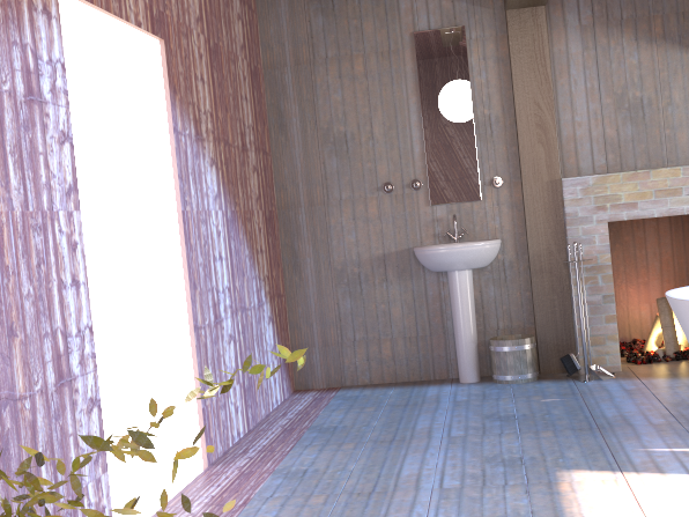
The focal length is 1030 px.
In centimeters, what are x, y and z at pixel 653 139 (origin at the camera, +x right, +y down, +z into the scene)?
(206, -79, 693)

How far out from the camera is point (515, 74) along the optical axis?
22.8 ft

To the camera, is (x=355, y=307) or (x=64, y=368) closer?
(x=64, y=368)

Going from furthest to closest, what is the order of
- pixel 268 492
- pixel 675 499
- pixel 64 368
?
pixel 268 492
pixel 675 499
pixel 64 368

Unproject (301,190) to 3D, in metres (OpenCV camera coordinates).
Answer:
(-0.31, -0.48, 7.27)

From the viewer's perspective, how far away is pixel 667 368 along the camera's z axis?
6772mm

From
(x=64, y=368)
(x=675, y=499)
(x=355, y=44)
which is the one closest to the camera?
(x=64, y=368)

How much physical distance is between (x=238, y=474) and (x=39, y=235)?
1.88 meters

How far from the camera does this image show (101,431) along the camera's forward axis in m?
3.86

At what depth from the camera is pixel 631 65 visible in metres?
6.93

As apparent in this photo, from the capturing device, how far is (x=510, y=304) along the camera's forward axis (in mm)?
7106

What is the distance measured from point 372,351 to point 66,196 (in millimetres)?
3814

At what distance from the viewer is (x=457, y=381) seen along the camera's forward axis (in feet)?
23.1

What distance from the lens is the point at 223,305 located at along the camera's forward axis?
5696mm

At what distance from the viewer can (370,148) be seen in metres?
7.18

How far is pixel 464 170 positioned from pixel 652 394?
2025mm

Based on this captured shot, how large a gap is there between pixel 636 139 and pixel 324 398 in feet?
8.90

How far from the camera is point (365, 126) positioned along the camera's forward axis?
718 centimetres

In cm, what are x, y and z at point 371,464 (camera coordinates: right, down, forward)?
(13, 97, 486)

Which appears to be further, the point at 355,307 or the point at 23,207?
the point at 355,307

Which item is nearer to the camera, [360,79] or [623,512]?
[623,512]

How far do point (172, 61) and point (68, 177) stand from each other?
1575mm

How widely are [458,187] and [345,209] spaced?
2.63 feet
